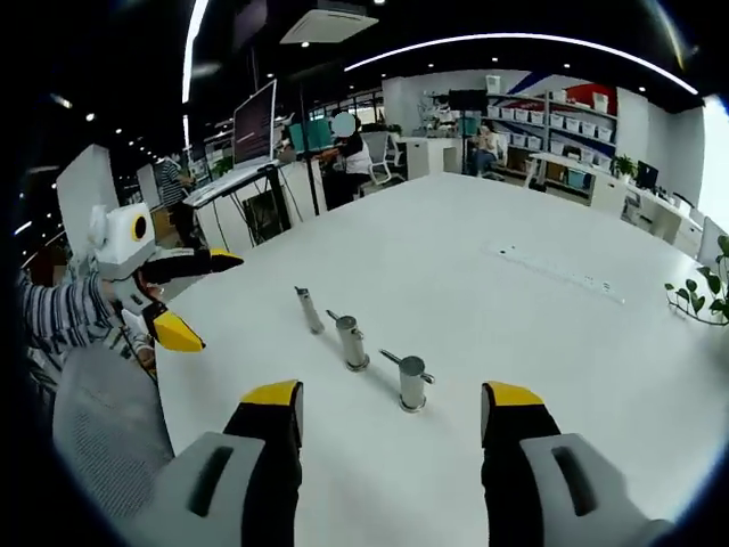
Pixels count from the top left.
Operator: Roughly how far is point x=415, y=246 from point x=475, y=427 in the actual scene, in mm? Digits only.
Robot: 338
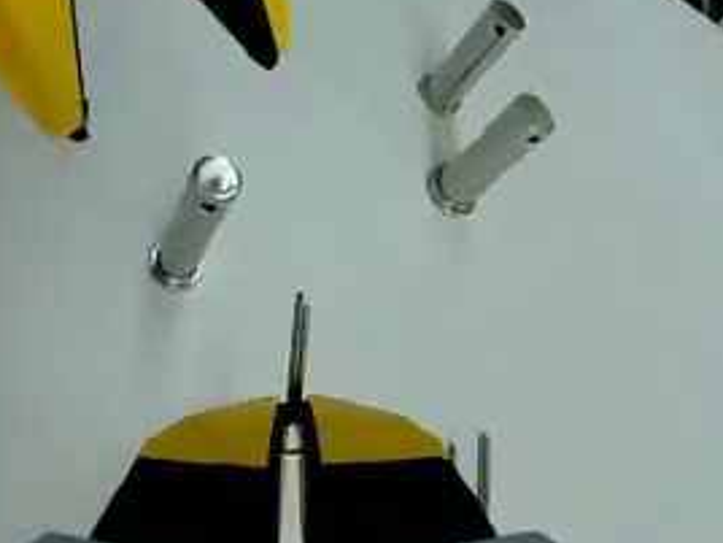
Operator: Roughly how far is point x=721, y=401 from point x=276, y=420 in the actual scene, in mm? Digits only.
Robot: 334
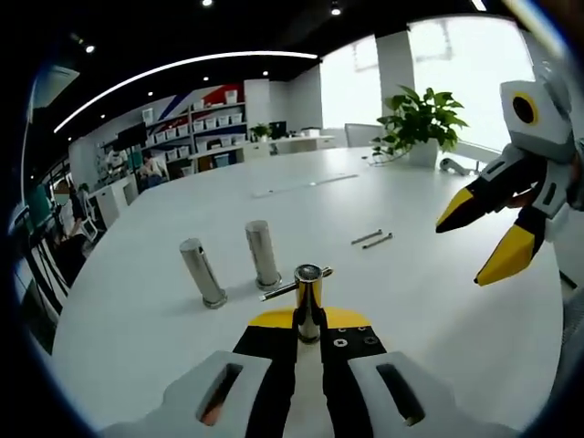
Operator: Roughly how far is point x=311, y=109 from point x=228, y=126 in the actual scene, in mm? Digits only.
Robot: 2154
